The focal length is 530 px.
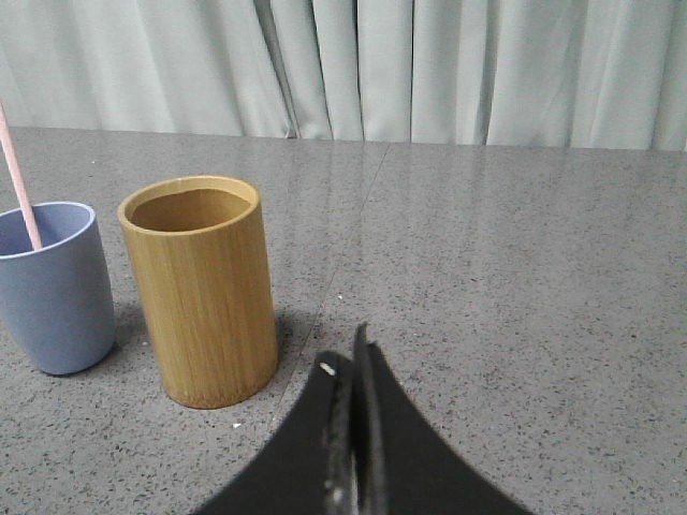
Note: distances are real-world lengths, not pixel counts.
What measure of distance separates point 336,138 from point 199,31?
248mm

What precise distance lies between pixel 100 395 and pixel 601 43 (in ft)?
2.228

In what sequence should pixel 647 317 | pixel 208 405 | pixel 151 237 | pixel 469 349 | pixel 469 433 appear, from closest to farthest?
pixel 151 237 < pixel 469 433 < pixel 208 405 < pixel 469 349 < pixel 647 317

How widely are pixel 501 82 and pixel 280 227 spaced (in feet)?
1.249

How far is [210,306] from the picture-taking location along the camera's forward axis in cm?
30.4

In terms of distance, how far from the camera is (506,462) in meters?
0.300

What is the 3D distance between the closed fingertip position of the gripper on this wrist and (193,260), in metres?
0.193

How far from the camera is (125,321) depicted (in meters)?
0.427

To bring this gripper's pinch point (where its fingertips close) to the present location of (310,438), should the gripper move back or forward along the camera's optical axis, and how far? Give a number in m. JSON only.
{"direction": "back", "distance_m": 0.038}

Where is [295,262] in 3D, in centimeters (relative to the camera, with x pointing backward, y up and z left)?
(-49.6, -1.6, 4.2)

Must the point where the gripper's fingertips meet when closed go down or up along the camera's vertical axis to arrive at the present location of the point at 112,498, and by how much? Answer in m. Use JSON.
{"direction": "down", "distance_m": 0.106}

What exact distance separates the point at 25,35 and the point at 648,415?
95.2 cm

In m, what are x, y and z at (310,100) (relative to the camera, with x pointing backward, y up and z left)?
(-0.780, 0.213, 0.043)

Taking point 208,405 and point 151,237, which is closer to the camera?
point 151,237

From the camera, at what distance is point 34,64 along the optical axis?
0.856 m

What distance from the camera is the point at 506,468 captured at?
0.297 m

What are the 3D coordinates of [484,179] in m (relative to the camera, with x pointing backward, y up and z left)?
(-0.652, 0.081, -0.178)

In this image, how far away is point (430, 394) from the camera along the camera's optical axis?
13.64 inches

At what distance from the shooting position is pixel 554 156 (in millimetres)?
713

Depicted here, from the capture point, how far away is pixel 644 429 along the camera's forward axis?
31.6 centimetres

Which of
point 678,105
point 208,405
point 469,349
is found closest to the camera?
point 208,405

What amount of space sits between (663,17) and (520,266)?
40.2cm

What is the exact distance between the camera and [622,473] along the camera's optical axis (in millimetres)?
292

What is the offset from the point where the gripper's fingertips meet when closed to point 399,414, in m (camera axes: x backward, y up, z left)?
(0.032, 0.005, -0.007)

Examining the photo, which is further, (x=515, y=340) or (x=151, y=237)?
(x=515, y=340)

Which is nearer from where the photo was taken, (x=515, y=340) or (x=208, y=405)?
(x=208, y=405)

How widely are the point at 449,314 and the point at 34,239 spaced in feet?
1.005
